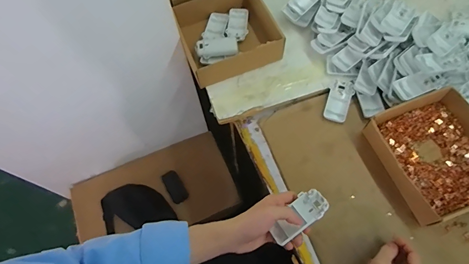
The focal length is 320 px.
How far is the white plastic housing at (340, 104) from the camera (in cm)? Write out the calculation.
Edge pixels: (345, 81), (332, 121)
Real size parallel to the image plane ≈ 8.9 cm
Size in pixels = √((345 - 332)² + (121 - 81)²) = 42 px
Depth = focal length × real size / size in pixels = 320 × 8.9 / 42 = 67.8 cm
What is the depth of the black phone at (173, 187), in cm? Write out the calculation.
Edge pixels: (167, 171), (183, 202)
Real size parallel to the image plane ≈ 11.3 cm
Size in pixels = √((183 - 167)² + (202 - 171)²) = 35 px
Depth = focal length × real size / size in pixels = 320 × 11.3 / 35 = 103.3 cm
